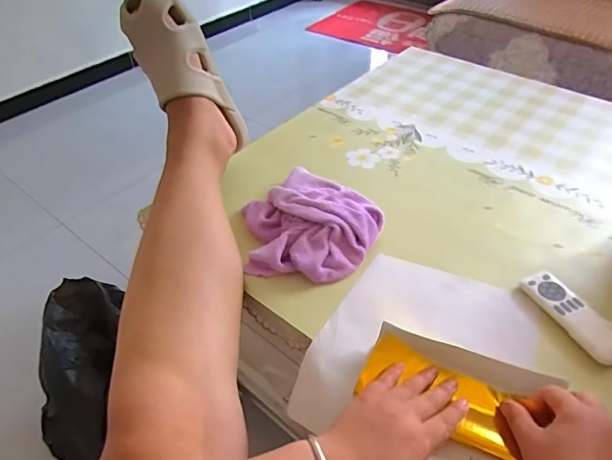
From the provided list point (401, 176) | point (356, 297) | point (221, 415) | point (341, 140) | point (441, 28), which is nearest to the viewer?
point (221, 415)

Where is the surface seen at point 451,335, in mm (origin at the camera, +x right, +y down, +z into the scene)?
(166, 120, 528)

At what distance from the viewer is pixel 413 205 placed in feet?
2.27

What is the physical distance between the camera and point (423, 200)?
0.70 m

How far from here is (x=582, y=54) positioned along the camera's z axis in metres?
1.26

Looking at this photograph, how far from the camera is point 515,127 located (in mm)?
834

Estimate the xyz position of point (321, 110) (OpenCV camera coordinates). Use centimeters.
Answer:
(2.9, -23.2, 90.1)

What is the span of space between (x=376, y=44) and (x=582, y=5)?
1151mm

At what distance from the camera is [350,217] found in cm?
60.1

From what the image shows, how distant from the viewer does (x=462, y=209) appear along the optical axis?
0.68 metres

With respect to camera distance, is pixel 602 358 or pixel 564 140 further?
pixel 564 140

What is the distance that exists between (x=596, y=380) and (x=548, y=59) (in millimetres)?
1113

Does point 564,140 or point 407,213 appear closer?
point 407,213

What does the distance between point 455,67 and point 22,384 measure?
1.41 meters

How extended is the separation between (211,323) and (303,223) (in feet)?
0.58

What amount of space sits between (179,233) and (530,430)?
1.375ft

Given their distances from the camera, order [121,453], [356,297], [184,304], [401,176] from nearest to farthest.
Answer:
[121,453], [184,304], [356,297], [401,176]

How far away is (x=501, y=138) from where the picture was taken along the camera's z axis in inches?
32.04

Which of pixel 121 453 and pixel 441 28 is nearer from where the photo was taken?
pixel 121 453

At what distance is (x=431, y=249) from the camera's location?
2.069ft

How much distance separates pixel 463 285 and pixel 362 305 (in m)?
0.13

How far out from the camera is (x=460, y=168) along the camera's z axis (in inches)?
29.68

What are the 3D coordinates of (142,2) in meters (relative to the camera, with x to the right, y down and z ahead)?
(-0.216, -0.301, 0.613)
